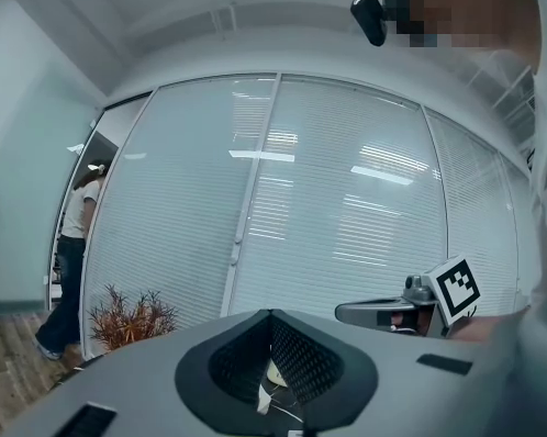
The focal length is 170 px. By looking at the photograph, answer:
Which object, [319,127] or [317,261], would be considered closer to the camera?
[317,261]

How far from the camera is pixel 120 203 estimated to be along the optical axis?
0.842m

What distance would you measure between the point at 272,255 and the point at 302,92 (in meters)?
1.037

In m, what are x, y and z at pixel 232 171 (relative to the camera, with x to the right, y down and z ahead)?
(-0.208, -0.240, 0.821)

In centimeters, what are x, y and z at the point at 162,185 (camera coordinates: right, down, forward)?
(-63.7, -20.2, 84.1)

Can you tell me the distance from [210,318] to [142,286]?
436 millimetres

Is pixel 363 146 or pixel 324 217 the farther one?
pixel 363 146

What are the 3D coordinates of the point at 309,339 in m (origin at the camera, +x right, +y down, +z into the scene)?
(0.017, 0.055, 0.063)

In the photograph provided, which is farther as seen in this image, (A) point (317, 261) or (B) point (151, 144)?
(B) point (151, 144)

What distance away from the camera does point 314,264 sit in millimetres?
682

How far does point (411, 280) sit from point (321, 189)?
2.016 feet

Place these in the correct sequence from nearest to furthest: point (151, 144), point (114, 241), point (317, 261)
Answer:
1. point (317, 261)
2. point (114, 241)
3. point (151, 144)

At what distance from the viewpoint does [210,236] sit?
0.743 metres

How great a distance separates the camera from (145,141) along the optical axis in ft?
3.125

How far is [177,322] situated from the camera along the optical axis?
25.45 inches

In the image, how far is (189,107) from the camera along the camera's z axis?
993 mm

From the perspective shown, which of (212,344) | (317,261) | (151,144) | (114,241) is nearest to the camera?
(212,344)

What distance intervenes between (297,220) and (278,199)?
5.14 inches

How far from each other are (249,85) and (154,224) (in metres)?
1.105

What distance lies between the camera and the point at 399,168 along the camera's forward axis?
0.776m

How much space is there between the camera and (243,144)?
2.824 ft

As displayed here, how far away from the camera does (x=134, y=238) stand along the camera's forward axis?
2.535 feet

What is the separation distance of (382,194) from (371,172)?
126 mm
